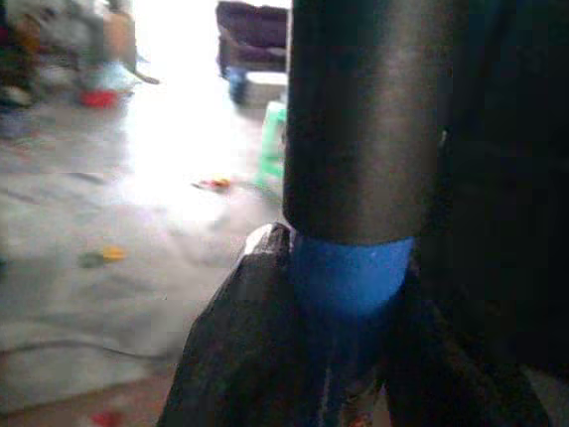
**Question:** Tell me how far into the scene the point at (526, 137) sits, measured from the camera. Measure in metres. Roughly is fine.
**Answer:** 0.92m

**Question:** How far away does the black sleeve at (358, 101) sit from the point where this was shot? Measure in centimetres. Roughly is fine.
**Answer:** 6cm

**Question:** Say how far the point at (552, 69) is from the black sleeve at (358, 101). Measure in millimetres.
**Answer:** 1050mm

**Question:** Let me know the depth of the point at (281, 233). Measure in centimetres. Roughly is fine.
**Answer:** 8cm

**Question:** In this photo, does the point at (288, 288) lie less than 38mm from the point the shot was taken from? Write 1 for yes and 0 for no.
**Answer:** 0

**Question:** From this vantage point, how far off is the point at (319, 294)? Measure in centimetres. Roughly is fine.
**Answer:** 7cm

